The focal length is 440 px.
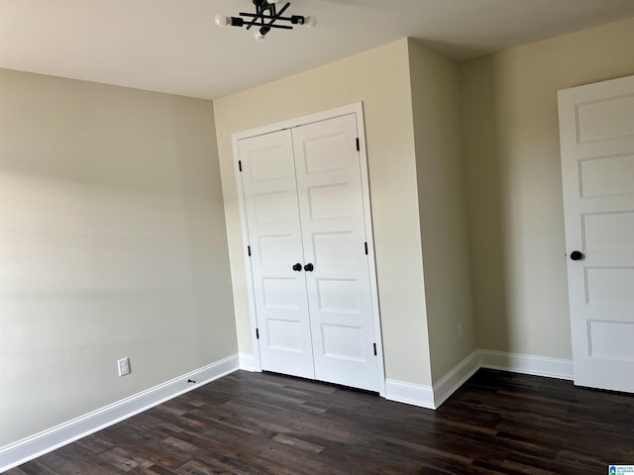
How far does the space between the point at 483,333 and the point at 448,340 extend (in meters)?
0.56

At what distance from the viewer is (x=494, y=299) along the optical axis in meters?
3.44

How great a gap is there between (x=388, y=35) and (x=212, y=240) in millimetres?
2155

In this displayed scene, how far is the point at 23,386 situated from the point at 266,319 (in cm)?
175

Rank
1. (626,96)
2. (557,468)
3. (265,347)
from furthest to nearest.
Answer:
(265,347), (626,96), (557,468)

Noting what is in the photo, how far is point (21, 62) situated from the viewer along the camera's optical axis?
2.59m

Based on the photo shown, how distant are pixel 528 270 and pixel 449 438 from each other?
4.69ft

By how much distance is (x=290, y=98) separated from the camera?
3355mm

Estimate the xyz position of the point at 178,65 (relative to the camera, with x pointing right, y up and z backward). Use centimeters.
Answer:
(-91, 113, -290)

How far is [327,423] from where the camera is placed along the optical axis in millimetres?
2834

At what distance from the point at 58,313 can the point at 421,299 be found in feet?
7.71

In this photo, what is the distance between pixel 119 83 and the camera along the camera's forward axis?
315 cm

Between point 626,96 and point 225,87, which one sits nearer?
point 626,96

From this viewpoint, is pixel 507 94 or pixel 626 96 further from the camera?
pixel 507 94

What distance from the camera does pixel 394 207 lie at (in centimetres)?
294

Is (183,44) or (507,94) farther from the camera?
(507,94)

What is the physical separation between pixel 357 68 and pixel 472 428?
7.88 feet

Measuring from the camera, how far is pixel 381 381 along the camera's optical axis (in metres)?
3.12

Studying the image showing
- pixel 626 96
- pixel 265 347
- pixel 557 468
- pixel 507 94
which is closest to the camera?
pixel 557 468

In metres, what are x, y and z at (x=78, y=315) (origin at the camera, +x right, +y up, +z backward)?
(-1.59, -0.52, -2.94)

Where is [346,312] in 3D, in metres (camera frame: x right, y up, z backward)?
(0.22, -0.55, -3.27)

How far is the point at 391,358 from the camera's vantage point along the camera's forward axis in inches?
121

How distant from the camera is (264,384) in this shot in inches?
140
